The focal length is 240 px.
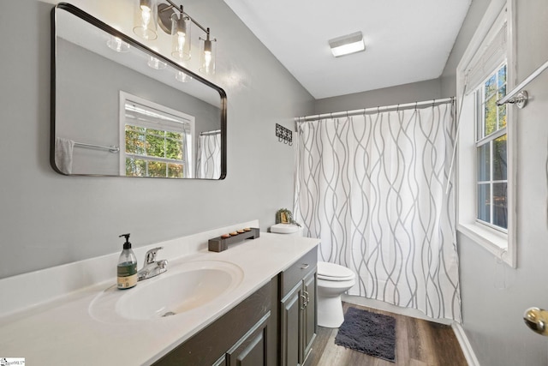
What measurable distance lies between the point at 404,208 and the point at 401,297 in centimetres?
86

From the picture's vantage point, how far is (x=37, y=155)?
78cm

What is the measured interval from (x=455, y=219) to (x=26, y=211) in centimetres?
267

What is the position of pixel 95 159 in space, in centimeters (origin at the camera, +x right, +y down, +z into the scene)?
(-70, -9, 93)

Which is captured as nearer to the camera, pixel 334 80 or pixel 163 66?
pixel 163 66

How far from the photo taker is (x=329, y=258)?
2572mm

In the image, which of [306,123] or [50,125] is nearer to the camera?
[50,125]

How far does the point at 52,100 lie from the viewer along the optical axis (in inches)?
32.0

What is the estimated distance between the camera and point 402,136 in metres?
2.30

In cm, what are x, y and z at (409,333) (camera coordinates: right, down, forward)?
(115, 128, 201)

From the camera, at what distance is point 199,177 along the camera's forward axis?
1.41m

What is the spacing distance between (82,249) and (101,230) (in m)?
0.09

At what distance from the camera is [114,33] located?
0.99 meters

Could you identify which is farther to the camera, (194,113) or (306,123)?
(306,123)

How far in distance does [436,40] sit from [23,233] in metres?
2.88

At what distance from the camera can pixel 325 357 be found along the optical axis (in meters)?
1.73

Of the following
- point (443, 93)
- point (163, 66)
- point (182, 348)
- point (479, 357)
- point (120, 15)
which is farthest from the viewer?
point (443, 93)

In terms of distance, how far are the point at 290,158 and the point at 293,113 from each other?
52 cm

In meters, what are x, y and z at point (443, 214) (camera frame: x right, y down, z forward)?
(1.51, 0.28, 2.10)

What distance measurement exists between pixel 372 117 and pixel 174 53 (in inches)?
75.8

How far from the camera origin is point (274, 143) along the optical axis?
231cm

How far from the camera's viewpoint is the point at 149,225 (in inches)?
44.7

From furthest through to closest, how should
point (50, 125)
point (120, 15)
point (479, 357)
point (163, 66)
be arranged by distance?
1. point (479, 357)
2. point (163, 66)
3. point (120, 15)
4. point (50, 125)
